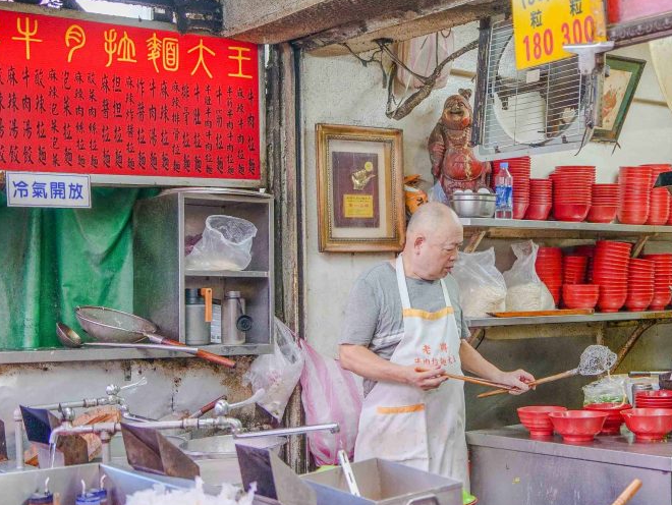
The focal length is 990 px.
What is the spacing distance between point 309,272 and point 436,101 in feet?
4.26

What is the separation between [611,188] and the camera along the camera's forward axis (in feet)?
19.2

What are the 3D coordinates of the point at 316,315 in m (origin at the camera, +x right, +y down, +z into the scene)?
(-0.10, 0.33, 5.28)

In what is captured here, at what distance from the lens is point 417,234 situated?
4.35 metres

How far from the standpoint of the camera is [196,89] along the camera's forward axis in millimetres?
5149

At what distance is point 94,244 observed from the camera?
5.03m

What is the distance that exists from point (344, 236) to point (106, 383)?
1.43 metres

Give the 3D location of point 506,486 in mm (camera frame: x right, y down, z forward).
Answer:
(768, 1052, 4388)

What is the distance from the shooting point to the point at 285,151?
5.32 metres

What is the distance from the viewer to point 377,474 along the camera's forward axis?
2769 mm

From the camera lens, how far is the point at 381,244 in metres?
5.39

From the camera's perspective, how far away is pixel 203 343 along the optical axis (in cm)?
492

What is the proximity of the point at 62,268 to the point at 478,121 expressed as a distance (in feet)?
7.03

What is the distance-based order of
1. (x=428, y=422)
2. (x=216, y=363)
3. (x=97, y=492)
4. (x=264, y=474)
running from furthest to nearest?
(x=216, y=363)
(x=428, y=422)
(x=97, y=492)
(x=264, y=474)

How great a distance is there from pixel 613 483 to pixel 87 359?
2.54 m

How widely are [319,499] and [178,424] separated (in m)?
0.91

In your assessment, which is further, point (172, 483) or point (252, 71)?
point (252, 71)

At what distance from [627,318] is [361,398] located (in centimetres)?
184

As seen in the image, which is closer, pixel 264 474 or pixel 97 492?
pixel 264 474

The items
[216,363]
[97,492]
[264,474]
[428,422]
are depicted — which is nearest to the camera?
[264,474]

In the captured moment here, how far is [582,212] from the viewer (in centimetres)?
569

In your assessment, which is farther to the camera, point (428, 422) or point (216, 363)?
point (216, 363)

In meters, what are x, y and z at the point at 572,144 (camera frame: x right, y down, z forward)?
(0.93, -0.43, 3.88)
